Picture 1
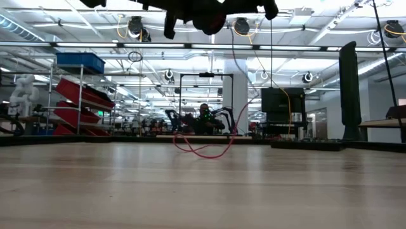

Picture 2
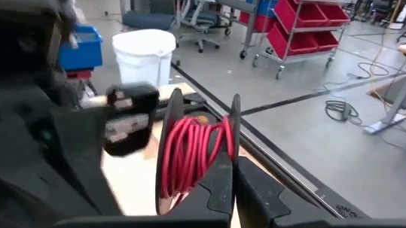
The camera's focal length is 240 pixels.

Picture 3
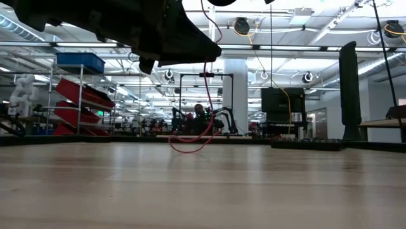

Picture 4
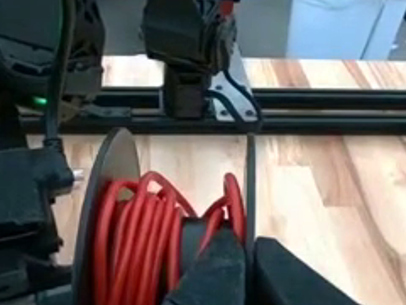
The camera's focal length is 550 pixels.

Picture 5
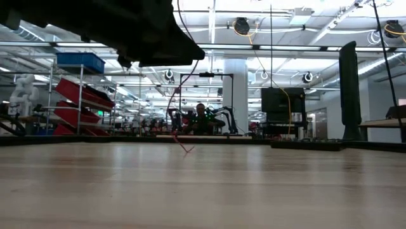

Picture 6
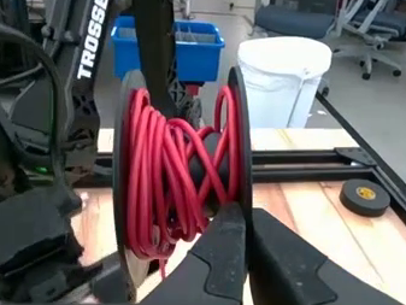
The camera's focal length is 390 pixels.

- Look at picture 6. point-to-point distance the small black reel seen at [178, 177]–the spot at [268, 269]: 0.05 meters
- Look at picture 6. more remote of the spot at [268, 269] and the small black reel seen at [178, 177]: the small black reel seen at [178, 177]
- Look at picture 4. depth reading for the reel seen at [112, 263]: 0.12 meters
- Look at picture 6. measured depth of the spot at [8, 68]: 2.48 meters
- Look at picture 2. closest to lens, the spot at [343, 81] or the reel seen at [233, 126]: the reel seen at [233, 126]
